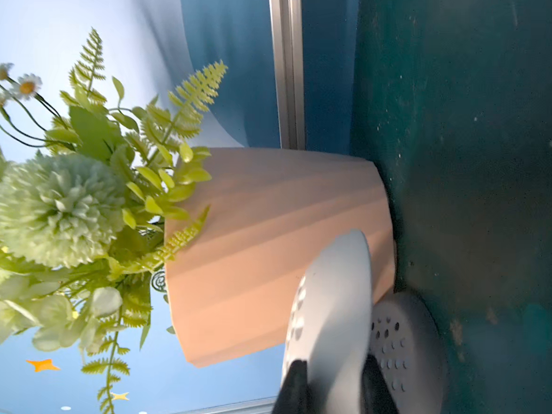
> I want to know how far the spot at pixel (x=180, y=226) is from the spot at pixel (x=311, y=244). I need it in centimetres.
9.7 cm
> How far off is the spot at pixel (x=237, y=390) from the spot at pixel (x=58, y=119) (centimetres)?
86.2 cm
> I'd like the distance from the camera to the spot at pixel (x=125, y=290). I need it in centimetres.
26.0 cm
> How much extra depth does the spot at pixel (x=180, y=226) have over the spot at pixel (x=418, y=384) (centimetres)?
5.1 cm
